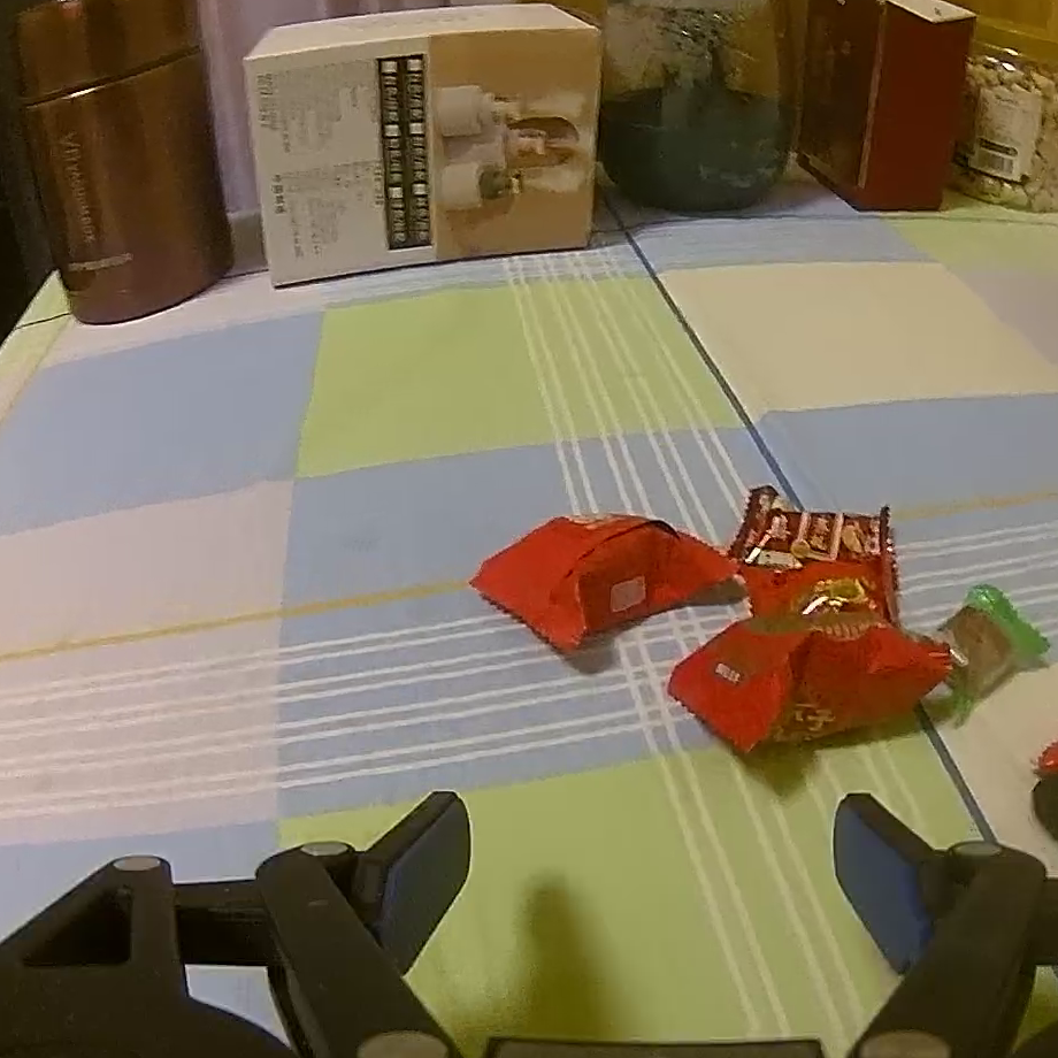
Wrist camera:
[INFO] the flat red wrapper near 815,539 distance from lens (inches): 10.7
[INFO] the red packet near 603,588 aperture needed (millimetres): 34
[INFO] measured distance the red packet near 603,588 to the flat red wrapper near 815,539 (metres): 0.073
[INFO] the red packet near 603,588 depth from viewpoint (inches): 9.6
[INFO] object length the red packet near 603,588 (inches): 2.6
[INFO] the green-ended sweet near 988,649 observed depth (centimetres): 23.6
